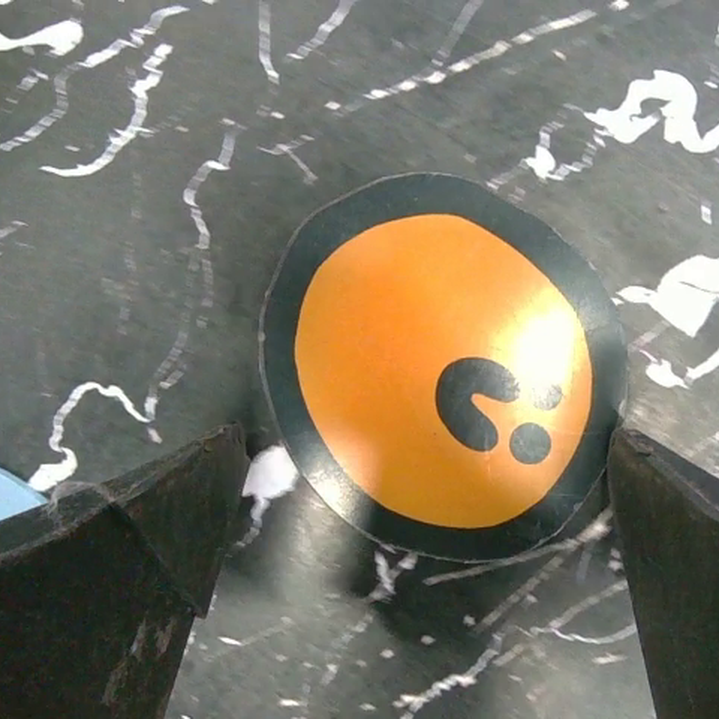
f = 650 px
Let me know whether the orange coaster exceeds 6 centimetres in width. Return JSON.
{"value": true}
How far into the scene is the orange coaster, counting from the camera, in centimeters? Return JSON.
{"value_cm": 14.5}
